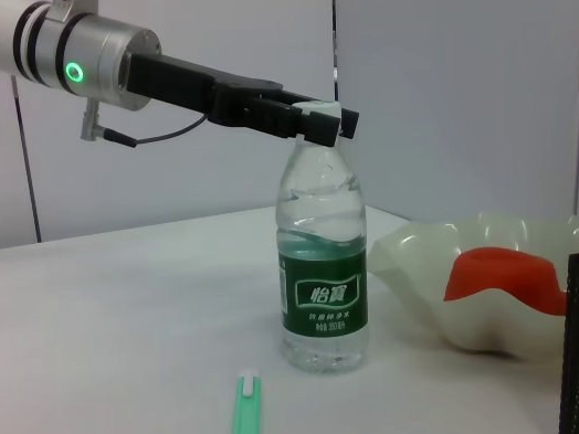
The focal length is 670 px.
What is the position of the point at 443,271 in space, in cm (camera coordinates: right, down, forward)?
(13.2, 4.7, 57.4)

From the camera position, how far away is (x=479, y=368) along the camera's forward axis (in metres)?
0.444

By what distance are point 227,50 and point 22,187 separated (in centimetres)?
29.7

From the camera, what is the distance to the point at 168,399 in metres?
0.424

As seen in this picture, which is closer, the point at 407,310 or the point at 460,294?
the point at 460,294

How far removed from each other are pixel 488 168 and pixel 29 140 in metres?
0.518

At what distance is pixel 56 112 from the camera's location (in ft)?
2.599

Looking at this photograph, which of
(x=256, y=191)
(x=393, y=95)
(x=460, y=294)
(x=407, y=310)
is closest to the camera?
(x=460, y=294)

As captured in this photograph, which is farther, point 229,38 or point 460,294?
point 229,38

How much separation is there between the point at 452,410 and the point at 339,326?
0.281ft

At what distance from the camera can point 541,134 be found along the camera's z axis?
0.613 metres

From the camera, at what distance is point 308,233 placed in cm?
42.4

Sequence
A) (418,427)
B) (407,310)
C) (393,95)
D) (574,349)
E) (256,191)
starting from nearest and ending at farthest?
(574,349) → (418,427) → (407,310) → (393,95) → (256,191)

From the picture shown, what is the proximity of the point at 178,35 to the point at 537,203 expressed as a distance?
18.17 inches

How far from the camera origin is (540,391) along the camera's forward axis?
0.414 m

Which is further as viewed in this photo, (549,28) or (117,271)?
(117,271)

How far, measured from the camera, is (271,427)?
38.8 centimetres

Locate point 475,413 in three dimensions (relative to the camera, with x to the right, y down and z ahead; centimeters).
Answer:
(10.9, 11.5, 39.2)

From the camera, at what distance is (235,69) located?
33.60 inches

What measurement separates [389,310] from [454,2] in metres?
0.337

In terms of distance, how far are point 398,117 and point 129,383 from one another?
48.4cm

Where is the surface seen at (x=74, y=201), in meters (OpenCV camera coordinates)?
(-0.263, -0.019, 0.825)

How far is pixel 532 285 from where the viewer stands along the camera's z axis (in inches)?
17.40
